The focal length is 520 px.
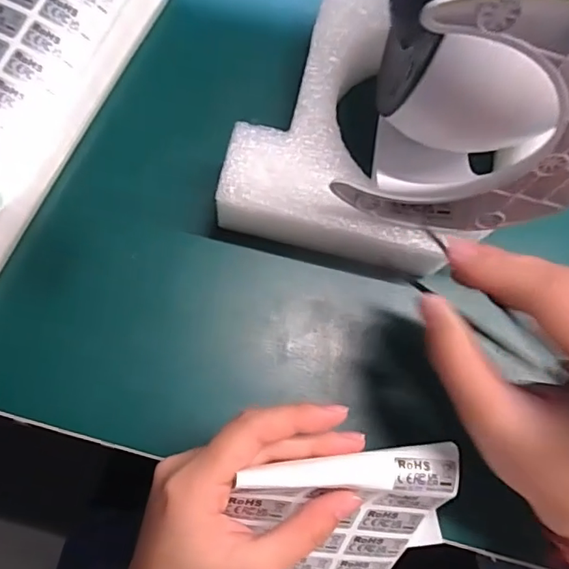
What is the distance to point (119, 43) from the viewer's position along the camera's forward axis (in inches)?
12.67

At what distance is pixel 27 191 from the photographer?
0.286 m

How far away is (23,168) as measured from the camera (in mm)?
284

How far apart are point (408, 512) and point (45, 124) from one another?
282 millimetres

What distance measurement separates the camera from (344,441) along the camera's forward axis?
23.4 cm

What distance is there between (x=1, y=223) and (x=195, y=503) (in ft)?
0.616

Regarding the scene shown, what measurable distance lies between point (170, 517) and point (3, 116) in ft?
0.754

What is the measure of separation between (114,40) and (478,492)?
32.3 centimetres

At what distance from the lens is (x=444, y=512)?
266 mm

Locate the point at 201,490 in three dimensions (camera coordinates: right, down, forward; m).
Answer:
(-0.036, 0.086, 0.199)

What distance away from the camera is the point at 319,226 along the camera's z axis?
27.4 cm

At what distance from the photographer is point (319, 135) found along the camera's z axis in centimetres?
28.6

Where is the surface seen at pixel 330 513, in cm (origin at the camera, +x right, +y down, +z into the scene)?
(1.9, 10.2, 21.7)

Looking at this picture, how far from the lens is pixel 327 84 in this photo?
295 millimetres

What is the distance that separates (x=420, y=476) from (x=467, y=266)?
0.306 feet

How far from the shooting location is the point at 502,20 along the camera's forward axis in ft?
0.585

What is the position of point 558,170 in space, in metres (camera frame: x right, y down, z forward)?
(0.104, -0.041, 0.230)

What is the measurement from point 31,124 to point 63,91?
26 mm
